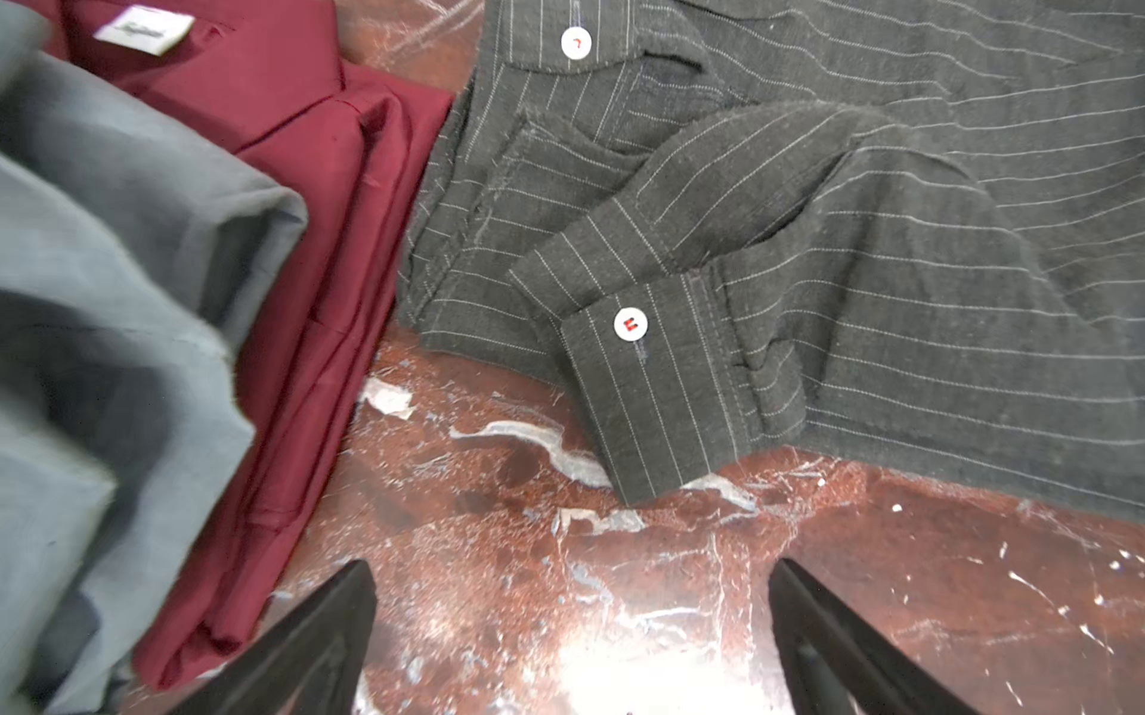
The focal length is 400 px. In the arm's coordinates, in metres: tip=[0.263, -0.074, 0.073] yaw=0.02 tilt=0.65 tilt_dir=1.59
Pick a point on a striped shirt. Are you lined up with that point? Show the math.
Striped shirt: pixel (929, 279)
Spot straight below the gripper: (565, 525)
Error right in the image ≈ 0.128 m
Error up in the image ≈ 0.083 m
Image right, in the arm's axes = (cos(yaw), sin(yaw)) = (cos(0.02), sin(0.02)) = (1.000, 0.020)
Image up, in the arm's axes = (-sin(yaw), cos(yaw)) = (-0.020, 1.000)
Move = error right · image right + error up · image up = 0.128 · (1.000, 0.020) + 0.083 · (-0.020, 1.000) = (0.126, 0.086) m
New position = tip + move = (0.263, -0.074) + (0.126, 0.086) = (0.389, 0.012) m
Distance to move = √(0.126² + 0.086²) = 0.153 m
Lined up (within 0.02 m)? 0.153 ≥ 0.02, so no
